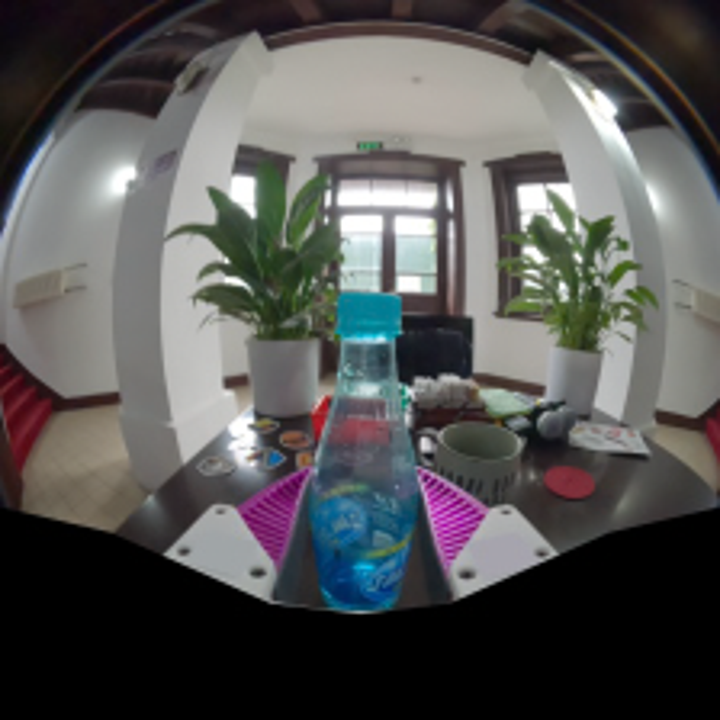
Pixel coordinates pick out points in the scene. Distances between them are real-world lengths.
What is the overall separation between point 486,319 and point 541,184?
2021 mm

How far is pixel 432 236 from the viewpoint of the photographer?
3.40 metres

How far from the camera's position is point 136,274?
90.4cm

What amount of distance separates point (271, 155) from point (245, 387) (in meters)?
3.04

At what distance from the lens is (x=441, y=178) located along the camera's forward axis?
123.70 inches

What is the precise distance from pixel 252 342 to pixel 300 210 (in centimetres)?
27.9

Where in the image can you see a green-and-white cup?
(480,454)

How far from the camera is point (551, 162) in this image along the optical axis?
207.5 centimetres

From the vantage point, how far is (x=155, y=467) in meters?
1.04

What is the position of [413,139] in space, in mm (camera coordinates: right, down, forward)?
(677, -2889, 2811)

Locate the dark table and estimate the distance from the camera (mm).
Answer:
[194, 483], 309 mm

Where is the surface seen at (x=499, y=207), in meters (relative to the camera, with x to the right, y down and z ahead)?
(1.729, -1.893, 2.827)

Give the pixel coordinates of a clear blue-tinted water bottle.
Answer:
(361,467)

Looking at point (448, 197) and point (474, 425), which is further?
point (448, 197)

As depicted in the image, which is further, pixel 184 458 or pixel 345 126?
pixel 345 126

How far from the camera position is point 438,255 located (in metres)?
3.38

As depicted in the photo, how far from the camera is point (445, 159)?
2.79 m

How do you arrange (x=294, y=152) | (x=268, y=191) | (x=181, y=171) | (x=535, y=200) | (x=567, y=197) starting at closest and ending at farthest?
1. (x=268, y=191)
2. (x=181, y=171)
3. (x=567, y=197)
4. (x=535, y=200)
5. (x=294, y=152)

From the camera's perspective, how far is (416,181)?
322.9 centimetres

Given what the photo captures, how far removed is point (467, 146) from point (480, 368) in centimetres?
303.3
